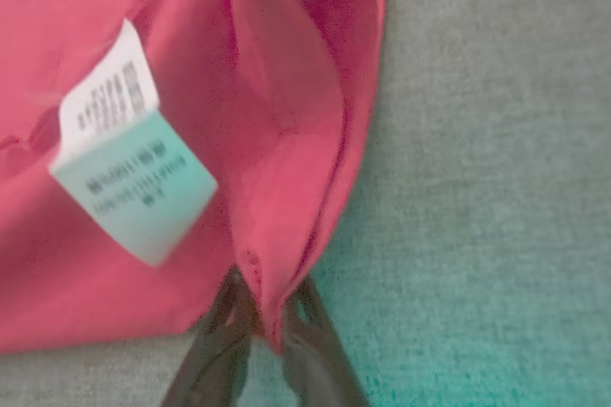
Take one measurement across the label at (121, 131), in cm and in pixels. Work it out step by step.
Physical size ≈ 4.1 cm
Edge pixels: (76, 86), (202, 212)
Size in pixels = √((202 - 76)² + (212 - 86)²) = 178 px
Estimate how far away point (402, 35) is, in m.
0.12
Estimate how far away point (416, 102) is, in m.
0.11
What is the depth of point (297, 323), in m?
0.08
